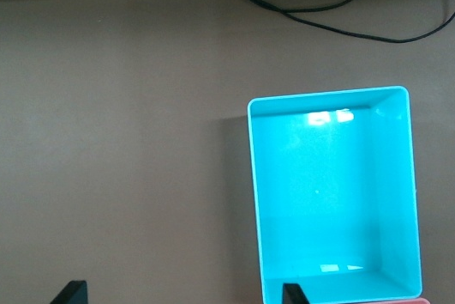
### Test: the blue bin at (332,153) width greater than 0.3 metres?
no

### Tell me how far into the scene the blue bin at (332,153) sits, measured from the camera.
About 590 millimetres.

